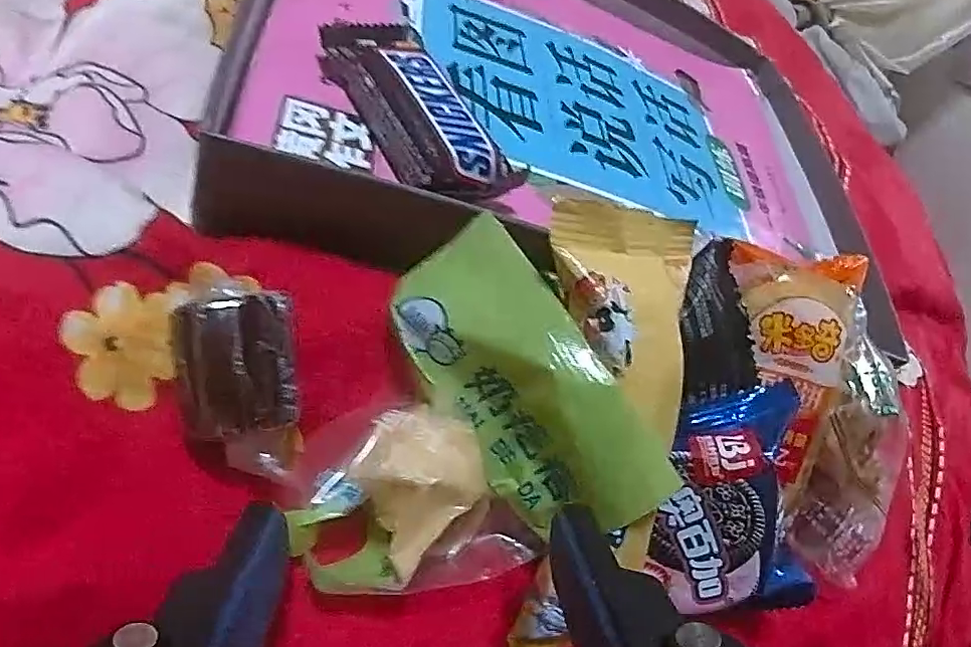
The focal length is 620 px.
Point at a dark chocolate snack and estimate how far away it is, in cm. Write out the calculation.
Location: (236, 368)
Endpoints: (229, 284), (242, 473)
Size in the image = √((242 - 229)² + (473 - 284)²) = 189 px
Real size ≈ 4.0 cm
Depth = focal length × real size / size in the image = 620 × 4.0 / 189 = 13.1 cm
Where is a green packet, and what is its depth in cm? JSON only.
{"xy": [520, 373], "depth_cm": 13.0}
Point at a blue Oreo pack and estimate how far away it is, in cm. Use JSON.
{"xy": [726, 512], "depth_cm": 14.4}
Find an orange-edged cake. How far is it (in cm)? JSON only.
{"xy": [802, 334], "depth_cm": 15.2}
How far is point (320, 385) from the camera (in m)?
0.144
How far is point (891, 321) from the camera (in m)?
0.238
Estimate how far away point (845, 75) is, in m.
1.110
